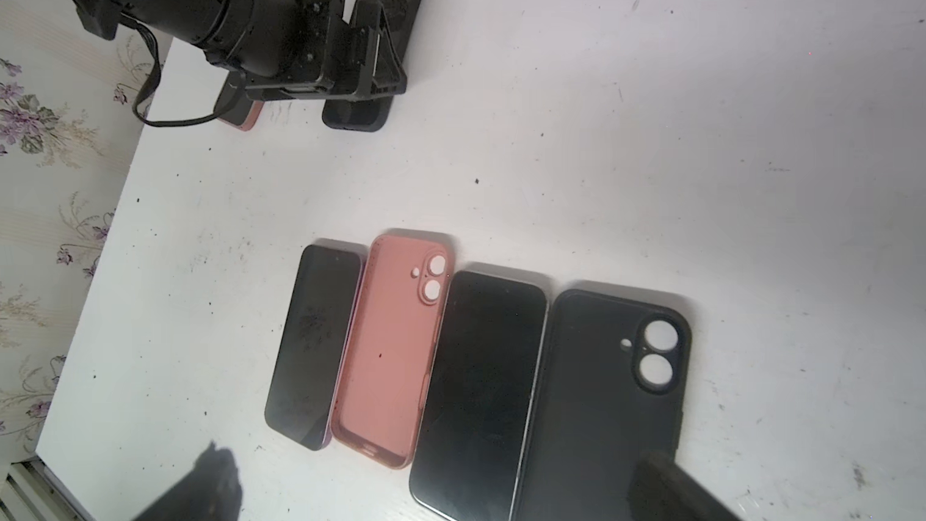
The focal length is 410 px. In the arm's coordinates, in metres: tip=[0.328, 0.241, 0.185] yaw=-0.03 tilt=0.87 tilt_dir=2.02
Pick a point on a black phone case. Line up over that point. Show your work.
Black phone case: pixel (601, 419)
Going straight down, the gripper lands at: (569, 406)
Error right in the image ~ 0.017 m
Error up in the image ~ -0.006 m
Image right, in the arm's axes = (cos(yaw), sin(yaw)) = (cos(-0.03), sin(-0.03)) = (1.000, -0.030)
Image up, in the arm's axes = (-sin(yaw), cos(yaw)) = (0.030, 1.000)
Move = error right * image right + error up * image up = 0.017 * (1.000, -0.030) + (-0.006) * (0.030, 1.000) = (0.017, -0.007) m
Target = tip + move = (0.328, 0.241) + (0.017, -0.007) = (0.345, 0.234) m
Distance to move = sqrt(0.017**2 + (-0.007)**2) = 0.018 m
Lined up before moving (within 0.02 m)? 0.018 < 0.02, so yes
